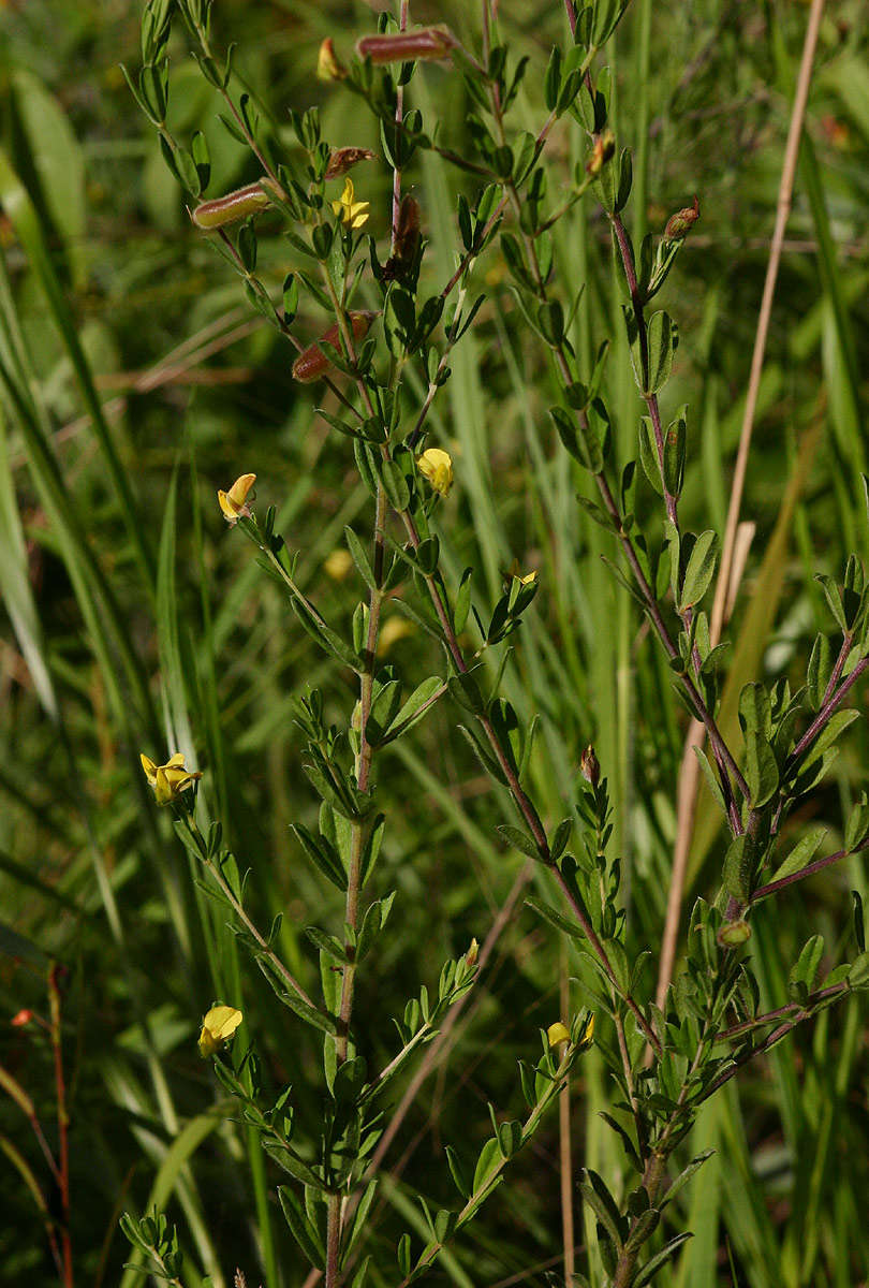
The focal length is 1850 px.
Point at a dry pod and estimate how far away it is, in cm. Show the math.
Position in the image: (408, 45)
Opposite edges: (356, 50), (457, 41)
Size in the image = √((457 − 356)² + (50 − 41)²) = 101 px
True size ≈ 1.5 cm
Depth = focal length × true size / size in the image = 1850 × 1.5 / 101 = 27.5 cm
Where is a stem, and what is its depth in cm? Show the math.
Position in the image: (246, 919)
Opposite edges: (186, 816), (308, 1005)
Size in the image = √((308 − 186)² + (1005 − 816)²) = 225 px
True size ≈ 3.9 cm
Depth = focal length × true size / size in the image = 1850 × 3.9 / 225 = 32.1 cm
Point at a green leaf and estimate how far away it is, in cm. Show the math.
Position in the image: (302, 1228)
Opposite edges: (279, 1185), (322, 1268)
Size in the image = √((322 − 279)² + (1268 − 1185)²) = 93 px
True size ≈ 1.6 cm
Depth = focal length × true size / size in the image = 1850 × 1.6 / 93 = 31.8 cm
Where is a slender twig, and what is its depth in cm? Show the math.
Position in the image: (784, 1011)
Opposite edges: (715, 1039), (849, 985)
Size in the image = √((849 − 715)² + (1039 − 985)²) = 144 px
True size ≈ 2.4 cm
Depth = focal length × true size / size in the image = 1850 × 2.4 / 144 = 30.8 cm
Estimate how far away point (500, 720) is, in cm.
31.6
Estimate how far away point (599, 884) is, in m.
0.33
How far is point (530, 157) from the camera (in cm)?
29.4
